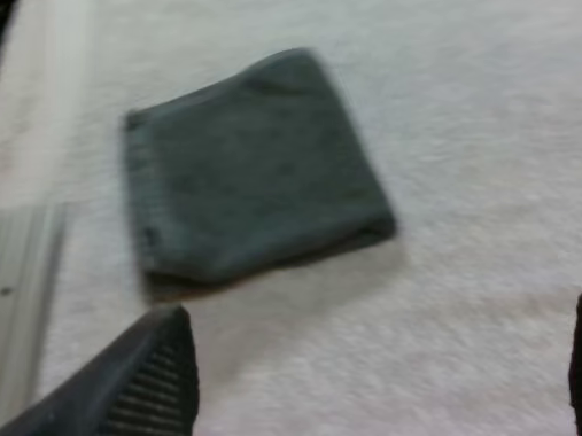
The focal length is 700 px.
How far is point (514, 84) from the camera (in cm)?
45.3
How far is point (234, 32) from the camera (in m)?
0.508
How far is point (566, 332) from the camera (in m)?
0.351
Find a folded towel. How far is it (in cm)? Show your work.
Pixel: (253, 168)
Edge pixels: (129, 206), (358, 139)
Apparent size = sqrt((358 - 129)**2 + (206 - 139)**2) = 239 px
Real size ~ 14.1 cm
Depth = focal length * real size / apparent size = 700 * 14.1 / 239 = 41.3 cm
